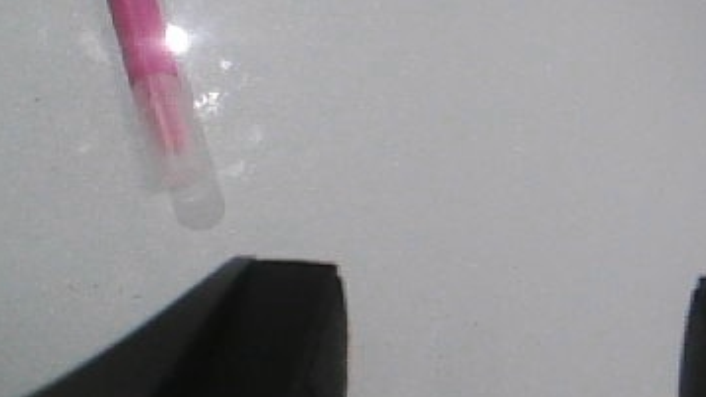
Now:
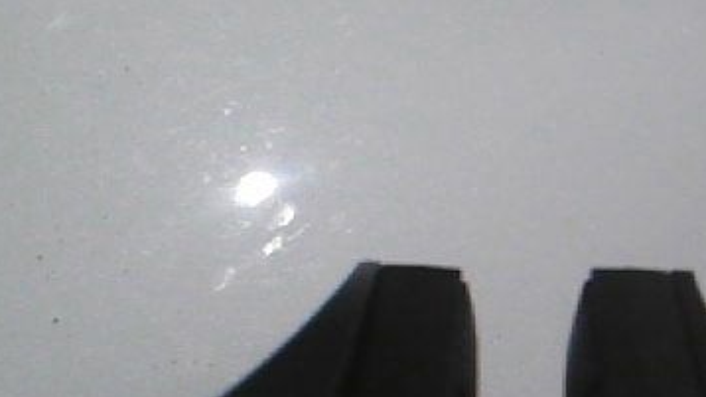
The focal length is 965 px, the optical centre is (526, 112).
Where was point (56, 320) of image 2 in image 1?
out of view
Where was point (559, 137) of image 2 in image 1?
[575, 108]
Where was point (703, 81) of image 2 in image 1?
out of view
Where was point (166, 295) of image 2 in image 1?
[98, 205]
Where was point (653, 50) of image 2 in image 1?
[694, 31]
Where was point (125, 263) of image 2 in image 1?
[53, 158]
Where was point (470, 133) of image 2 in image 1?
[477, 84]
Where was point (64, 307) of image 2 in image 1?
out of view
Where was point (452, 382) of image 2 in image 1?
on the gripper
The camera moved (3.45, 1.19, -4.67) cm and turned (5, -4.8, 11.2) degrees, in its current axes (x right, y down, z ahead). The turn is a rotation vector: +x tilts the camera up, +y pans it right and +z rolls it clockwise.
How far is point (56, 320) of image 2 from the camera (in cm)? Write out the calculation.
In image 1: out of view, so can't triangulate
Depth by eye ≈ 35.8 cm
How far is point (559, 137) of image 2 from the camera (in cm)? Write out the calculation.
In image 1: (575, 108)
Lens distortion: small
Without the rotation = (575, 108) rotated by (-5, 4.8, -11.2) degrees = (663, 175)
Shift in x = 663 - 559 = 104 px
Pixels from centre = 663 - 526 = 137 px
Depth = (focal length · move right - pixels from centre · move ahead) / shift = (965 · 3.45 - 137 · (-4.67)) / 104 = (3329.25 - (-639.79)) / 104 = 3969.04 / 104 = 38.2 cm
